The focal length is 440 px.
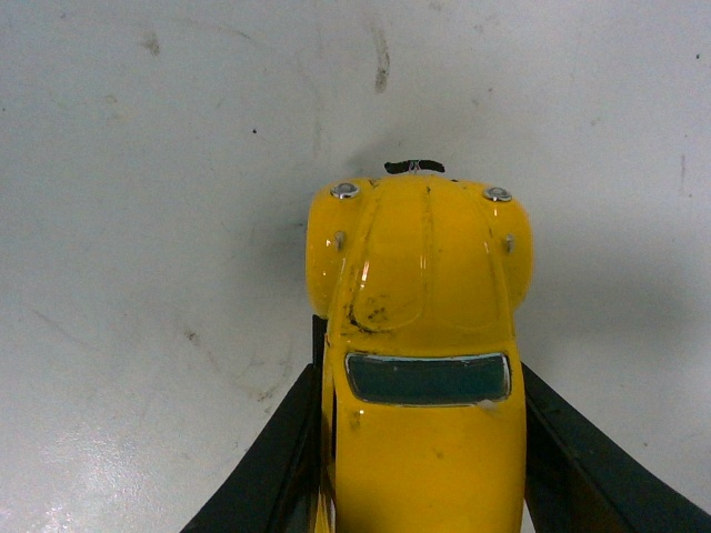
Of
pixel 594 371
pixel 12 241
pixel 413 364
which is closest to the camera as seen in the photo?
pixel 413 364

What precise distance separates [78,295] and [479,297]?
0.091 metres

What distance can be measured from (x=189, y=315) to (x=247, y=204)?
0.030m

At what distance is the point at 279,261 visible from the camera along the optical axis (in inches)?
4.28

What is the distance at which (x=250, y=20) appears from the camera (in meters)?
0.104

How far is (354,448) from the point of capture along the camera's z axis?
7.3 cm

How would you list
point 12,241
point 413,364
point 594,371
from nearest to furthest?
point 413,364 < point 12,241 < point 594,371

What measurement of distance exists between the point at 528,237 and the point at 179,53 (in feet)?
0.291

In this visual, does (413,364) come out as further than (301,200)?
No

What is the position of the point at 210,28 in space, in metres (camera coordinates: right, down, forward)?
(-0.034, -0.057, 0.103)

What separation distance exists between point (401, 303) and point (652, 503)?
46 mm

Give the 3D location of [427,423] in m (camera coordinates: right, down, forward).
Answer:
(0.012, 0.025, 0.073)

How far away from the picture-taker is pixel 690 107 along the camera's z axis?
0.394ft

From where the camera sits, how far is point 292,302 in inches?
4.32

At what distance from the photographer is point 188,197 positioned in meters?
0.105

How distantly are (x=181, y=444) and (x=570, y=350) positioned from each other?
106 mm

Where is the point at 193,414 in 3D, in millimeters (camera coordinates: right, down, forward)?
(-40, 36, 109)

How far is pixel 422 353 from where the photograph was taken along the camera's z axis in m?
0.080

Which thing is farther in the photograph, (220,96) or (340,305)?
(220,96)

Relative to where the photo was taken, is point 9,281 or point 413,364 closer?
point 413,364

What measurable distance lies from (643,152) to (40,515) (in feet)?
0.594

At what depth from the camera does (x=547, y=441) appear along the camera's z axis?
0.243 ft

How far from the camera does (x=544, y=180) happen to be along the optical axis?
0.117 metres
